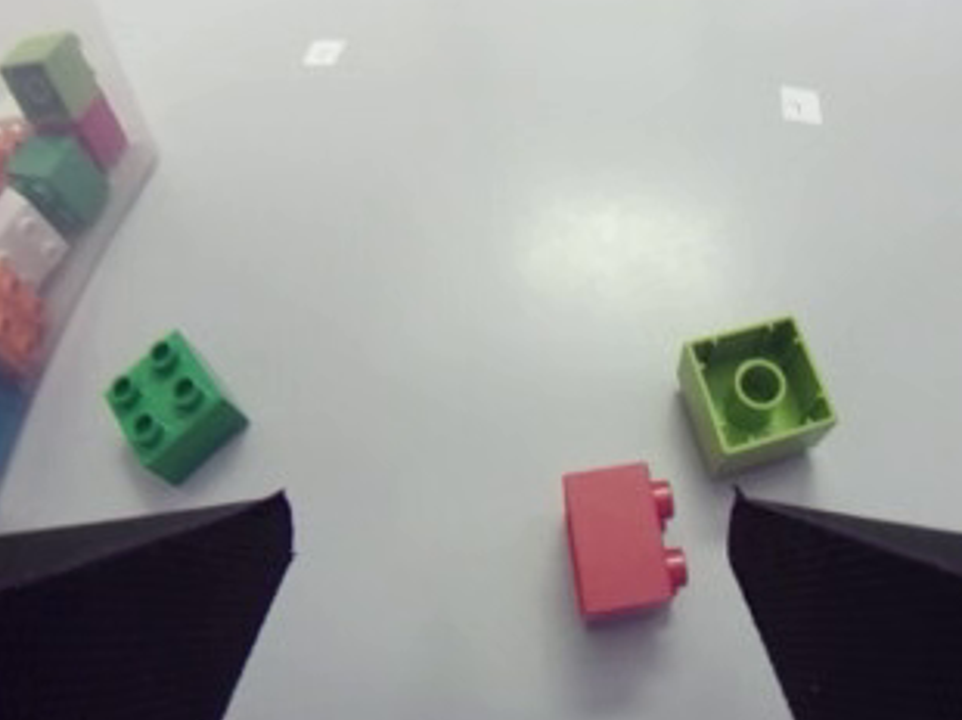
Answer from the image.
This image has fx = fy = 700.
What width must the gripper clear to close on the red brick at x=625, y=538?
0.8 inches
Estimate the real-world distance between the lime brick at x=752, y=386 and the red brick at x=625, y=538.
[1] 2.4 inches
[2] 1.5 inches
[1] 2.4 inches
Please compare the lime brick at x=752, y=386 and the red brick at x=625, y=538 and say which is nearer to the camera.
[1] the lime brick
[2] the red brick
[2] the red brick
